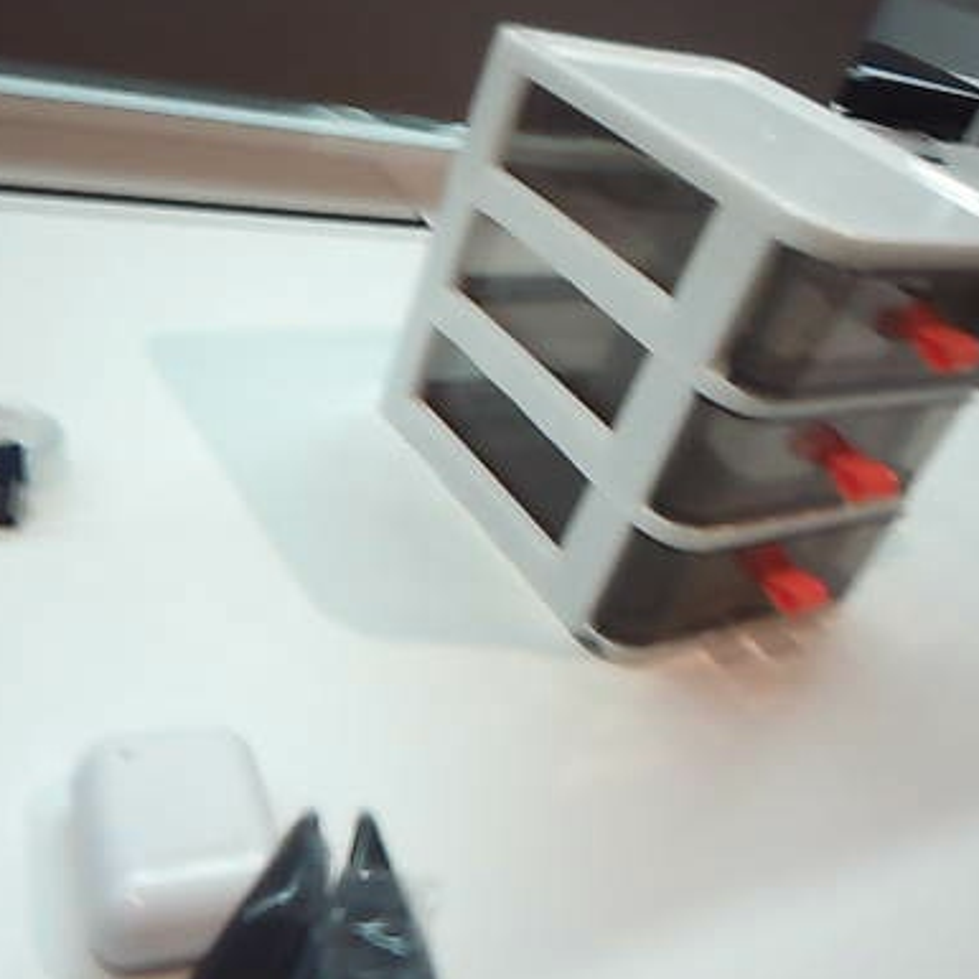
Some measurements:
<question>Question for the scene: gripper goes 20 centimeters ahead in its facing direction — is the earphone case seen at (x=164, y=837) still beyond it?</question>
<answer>no</answer>
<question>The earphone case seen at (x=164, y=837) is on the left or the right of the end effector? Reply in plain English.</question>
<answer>The earphone case seen at (x=164, y=837) lies to the gripper's left.</answer>
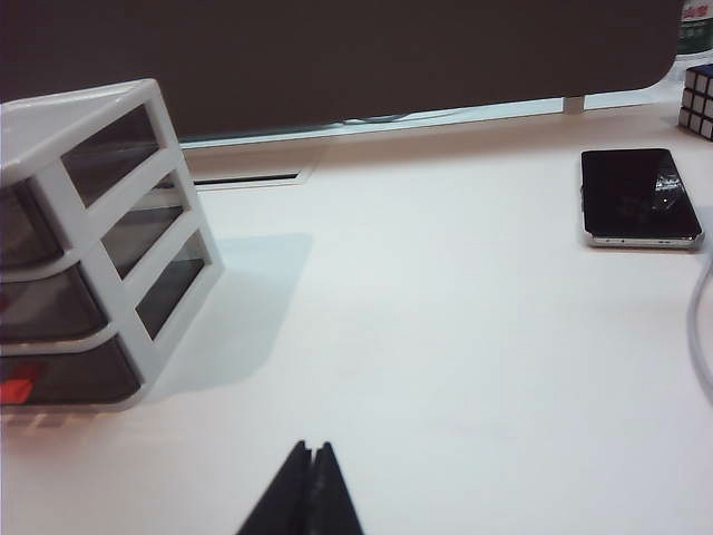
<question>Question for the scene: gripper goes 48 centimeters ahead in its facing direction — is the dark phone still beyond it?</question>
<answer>no</answer>
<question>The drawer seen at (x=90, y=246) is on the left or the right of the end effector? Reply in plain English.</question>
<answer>The drawer lies to the gripper's left.</answer>
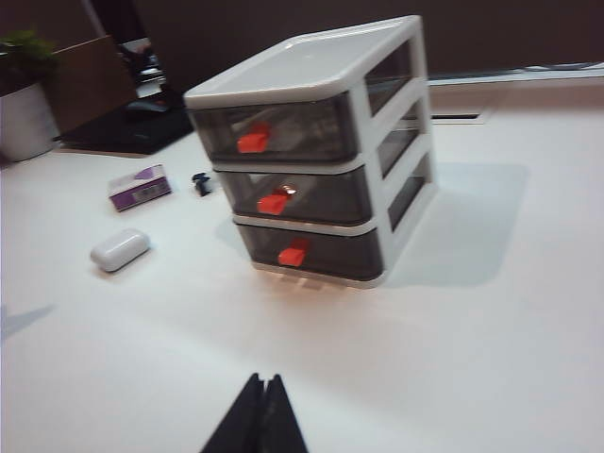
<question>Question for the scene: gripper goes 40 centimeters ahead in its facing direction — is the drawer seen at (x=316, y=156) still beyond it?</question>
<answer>no</answer>
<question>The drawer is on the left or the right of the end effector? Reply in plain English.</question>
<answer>The drawer lies to the gripper's right.</answer>
